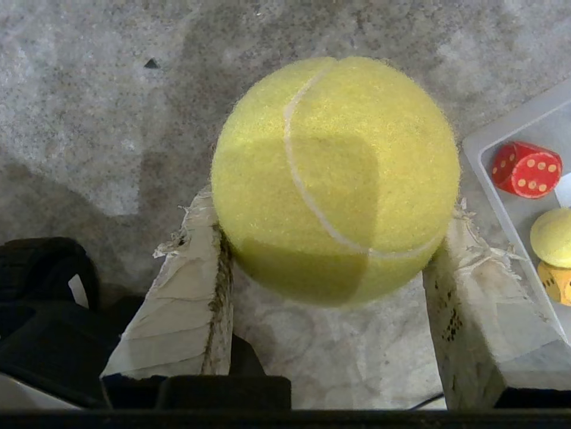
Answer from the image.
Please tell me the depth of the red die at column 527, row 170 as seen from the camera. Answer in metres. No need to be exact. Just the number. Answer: 0.38
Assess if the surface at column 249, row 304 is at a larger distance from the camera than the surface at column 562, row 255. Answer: yep
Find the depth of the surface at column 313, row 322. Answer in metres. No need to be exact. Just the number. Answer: 0.50
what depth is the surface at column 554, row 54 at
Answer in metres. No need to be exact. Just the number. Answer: 0.38
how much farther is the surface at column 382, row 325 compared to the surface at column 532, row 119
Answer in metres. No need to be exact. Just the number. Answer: 0.10
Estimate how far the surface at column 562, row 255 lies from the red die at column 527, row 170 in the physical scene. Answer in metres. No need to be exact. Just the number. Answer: 0.10
